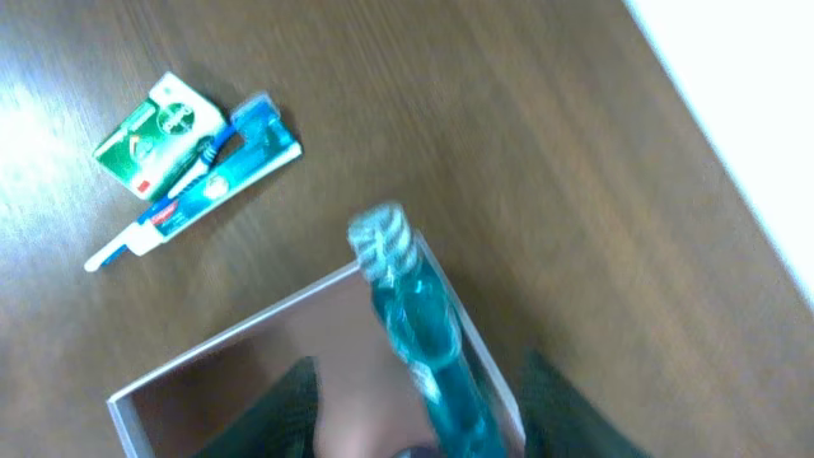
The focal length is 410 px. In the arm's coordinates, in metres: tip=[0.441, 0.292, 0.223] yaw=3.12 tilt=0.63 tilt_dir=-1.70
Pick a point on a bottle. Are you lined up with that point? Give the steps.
Bottle: pixel (411, 298)
Spot straight below the gripper: (381, 330)
Offset right in the image ≈ 0.014 m
Offset up in the image ≈ 0.022 m
Image right, in the arm's axes = (cos(yaw), sin(yaw)) = (cos(3.12), sin(3.12)) = (-1.000, 0.022)
Image up, in the arm's axes = (-sin(yaw), cos(yaw)) = (-0.022, -1.000)
Move = offset right * image right + offset up * image up = 0.014 * (-1.000, 0.022) + 0.022 * (-0.022, -1.000) = (-0.014, -0.022) m
Goal = tip + move = (0.441, 0.292) + (-0.014, -0.022) = (0.427, 0.270) m
Length of the move = sqrt((-0.014)^2 + (-0.022)^2) = 0.026 m
Lined up (within 0.02 m)? 0.026 >= 0.02, so no
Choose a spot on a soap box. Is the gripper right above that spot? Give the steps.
Soap box: pixel (148, 152)
Spot straight below the gripper: (381, 330)
Offset right in the image ≈ -0.177 m
Offset up in the image ≈ 0.129 m
Image right, in the arm's axes = (cos(yaw), sin(yaw)) = (cos(3.12), sin(3.12)) = (-1.000, 0.022)
Image up, in the arm's axes = (-sin(yaw), cos(yaw)) = (-0.022, -1.000)
Move = offset right * image right + offset up * image up = -0.177 * (-1.000, 0.022) + 0.129 * (-0.022, -1.000) = (0.174, -0.133) m
Goal = tip + move = (0.441, 0.292) + (0.174, -0.133) = (0.615, 0.159) m
Length of the move = sqrt(0.174^2 + (-0.133)^2) = 0.219 m
Lined up (within 0.02 m)? 0.219 >= 0.02, so no
